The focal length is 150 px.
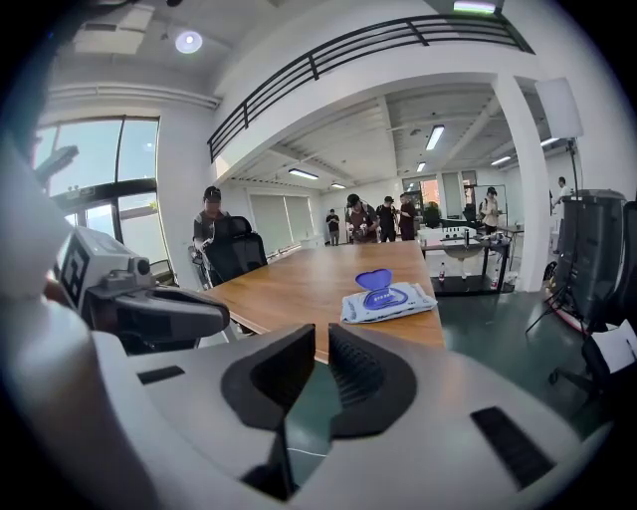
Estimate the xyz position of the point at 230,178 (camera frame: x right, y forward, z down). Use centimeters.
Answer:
(-250.9, 368.1, -201.4)

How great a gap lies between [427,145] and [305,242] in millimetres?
4346

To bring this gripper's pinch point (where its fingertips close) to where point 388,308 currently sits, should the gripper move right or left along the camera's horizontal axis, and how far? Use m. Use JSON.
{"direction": "right", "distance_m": 0.169}

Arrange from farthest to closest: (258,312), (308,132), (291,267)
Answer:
(308,132), (291,267), (258,312)

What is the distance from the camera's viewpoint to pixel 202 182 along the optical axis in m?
3.001

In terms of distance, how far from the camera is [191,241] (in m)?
2.844

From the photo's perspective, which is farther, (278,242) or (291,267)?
(278,242)

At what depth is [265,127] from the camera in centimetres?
186.8

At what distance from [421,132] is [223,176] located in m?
4.404

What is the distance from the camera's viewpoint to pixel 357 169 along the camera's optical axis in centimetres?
463.2

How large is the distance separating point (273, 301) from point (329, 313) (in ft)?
0.756

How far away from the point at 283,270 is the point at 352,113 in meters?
2.564

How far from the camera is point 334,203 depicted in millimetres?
6121

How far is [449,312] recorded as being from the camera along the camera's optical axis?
115.7 cm

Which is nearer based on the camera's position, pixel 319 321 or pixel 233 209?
pixel 319 321

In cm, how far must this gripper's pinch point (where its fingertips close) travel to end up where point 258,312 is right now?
42.6

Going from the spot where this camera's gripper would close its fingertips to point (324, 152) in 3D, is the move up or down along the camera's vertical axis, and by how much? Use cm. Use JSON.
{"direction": "up", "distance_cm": 237.7}

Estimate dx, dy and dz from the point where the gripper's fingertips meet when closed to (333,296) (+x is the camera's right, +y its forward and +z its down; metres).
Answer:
(0.055, 0.373, 0.099)

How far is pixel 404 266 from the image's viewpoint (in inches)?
23.64

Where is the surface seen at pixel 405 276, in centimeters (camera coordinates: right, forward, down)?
(31.7, 50.5, 9.7)

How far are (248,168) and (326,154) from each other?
201.3cm

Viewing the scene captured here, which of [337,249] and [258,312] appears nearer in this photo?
[258,312]

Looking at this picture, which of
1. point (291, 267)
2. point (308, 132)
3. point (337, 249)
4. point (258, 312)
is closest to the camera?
point (258, 312)

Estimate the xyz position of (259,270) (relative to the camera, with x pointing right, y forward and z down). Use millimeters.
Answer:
(-398, 958, 136)

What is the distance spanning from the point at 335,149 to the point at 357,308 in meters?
3.768

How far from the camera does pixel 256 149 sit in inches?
83.75

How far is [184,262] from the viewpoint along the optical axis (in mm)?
2685
